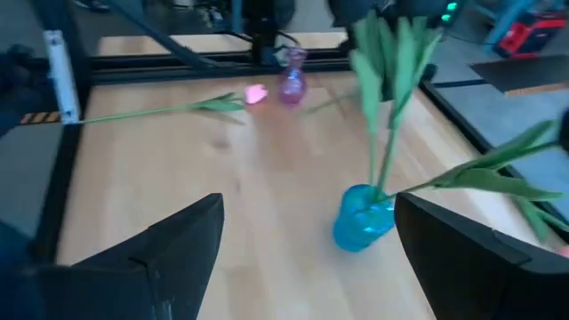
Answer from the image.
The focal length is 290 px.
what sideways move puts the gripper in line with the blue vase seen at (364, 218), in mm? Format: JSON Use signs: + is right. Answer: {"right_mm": 86}
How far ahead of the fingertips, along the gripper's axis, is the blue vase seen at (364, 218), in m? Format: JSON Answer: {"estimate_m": 0.205}
